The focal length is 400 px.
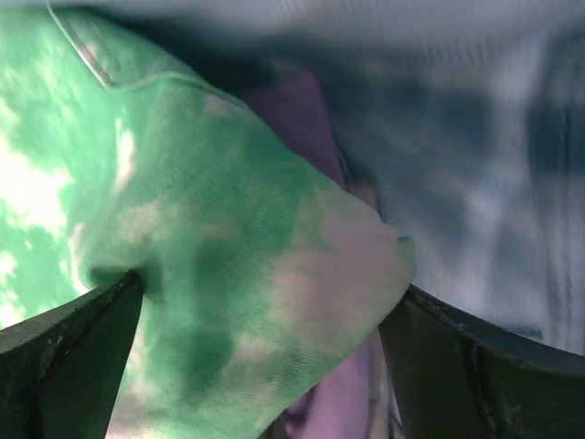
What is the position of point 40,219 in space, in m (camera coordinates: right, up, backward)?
(-0.138, 0.000, -0.206)

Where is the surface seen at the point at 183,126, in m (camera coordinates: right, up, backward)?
(-0.037, 0.032, -0.133)

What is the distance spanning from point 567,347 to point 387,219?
103mm

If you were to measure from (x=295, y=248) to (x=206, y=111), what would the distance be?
0.058 m

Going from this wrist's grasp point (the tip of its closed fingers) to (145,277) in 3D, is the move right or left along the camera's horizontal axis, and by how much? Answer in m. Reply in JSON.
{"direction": "left", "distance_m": 0.036}

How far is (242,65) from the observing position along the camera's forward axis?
19.8 centimetres

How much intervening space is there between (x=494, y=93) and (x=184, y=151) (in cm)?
14.2

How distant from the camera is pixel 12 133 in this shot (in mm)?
202

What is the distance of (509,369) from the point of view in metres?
0.069

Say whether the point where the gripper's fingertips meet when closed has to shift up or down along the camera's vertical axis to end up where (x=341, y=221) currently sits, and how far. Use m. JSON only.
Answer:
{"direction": "up", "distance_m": 0.021}

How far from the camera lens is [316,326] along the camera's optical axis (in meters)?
0.115

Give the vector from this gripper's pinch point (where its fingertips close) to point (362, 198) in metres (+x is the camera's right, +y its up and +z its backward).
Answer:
(0.052, 0.033, -0.073)

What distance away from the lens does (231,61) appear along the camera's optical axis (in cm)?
19.7

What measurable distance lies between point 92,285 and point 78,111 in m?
0.085

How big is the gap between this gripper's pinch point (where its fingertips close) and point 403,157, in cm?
10.7

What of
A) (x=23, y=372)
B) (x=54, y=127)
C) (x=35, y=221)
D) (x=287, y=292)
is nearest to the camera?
(x=23, y=372)

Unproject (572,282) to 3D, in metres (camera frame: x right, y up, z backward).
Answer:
(0.129, -0.029, -0.188)

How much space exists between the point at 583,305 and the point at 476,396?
0.486 feet

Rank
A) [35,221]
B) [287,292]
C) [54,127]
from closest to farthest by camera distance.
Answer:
[287,292], [54,127], [35,221]

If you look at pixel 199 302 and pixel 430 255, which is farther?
pixel 430 255

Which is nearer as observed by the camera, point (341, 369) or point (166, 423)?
point (166, 423)

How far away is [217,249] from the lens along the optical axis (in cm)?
12.2

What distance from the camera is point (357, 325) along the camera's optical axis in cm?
11.4

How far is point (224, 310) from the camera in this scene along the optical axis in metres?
0.121

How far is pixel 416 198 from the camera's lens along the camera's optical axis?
0.210 meters

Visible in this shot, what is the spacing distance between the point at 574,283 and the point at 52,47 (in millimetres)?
262
